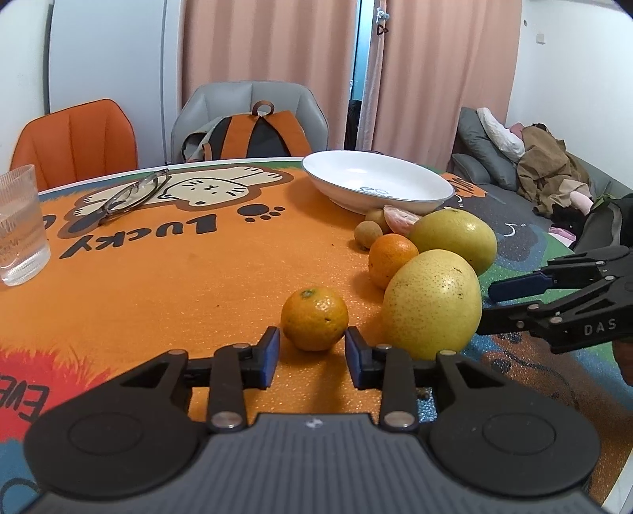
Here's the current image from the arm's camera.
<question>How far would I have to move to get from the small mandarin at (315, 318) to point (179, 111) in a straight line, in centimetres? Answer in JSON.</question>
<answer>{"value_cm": 112.7}</answer>
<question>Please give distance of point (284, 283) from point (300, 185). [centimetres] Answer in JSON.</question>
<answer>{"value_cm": 22.3}</answer>
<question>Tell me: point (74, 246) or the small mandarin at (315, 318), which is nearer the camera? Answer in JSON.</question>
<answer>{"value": "small mandarin at (315, 318)"}</answer>
